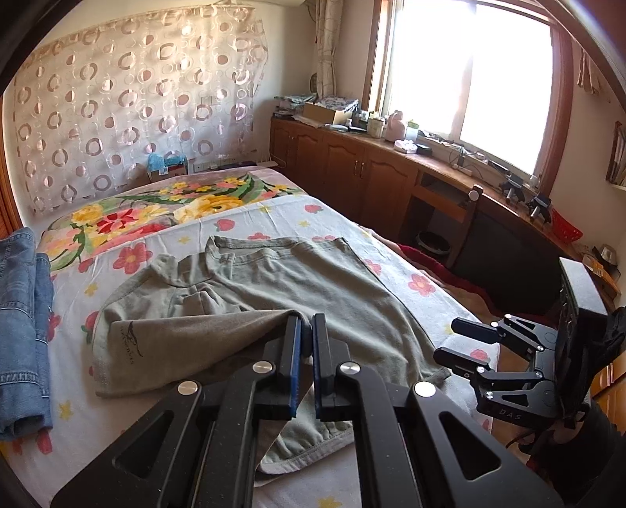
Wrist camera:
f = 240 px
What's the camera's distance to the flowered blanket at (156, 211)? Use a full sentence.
The z-distance from the camera to the flowered blanket at (156, 211) is 34.0 in.
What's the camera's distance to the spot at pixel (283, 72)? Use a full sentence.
The z-distance from the camera to the spot at pixel (283, 72) is 63.2 in.
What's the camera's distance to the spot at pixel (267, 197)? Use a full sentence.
The z-distance from the camera to the spot at pixel (267, 197) is 40.6 in.
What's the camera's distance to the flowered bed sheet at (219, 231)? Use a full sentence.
The z-distance from the camera to the flowered bed sheet at (219, 231) is 13.9 in.
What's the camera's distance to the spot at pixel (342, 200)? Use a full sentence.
The z-distance from the camera to the spot at pixel (342, 200) is 63.7 in.
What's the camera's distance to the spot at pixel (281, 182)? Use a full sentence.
The z-distance from the camera to the spot at pixel (281, 182) is 48.3 in.
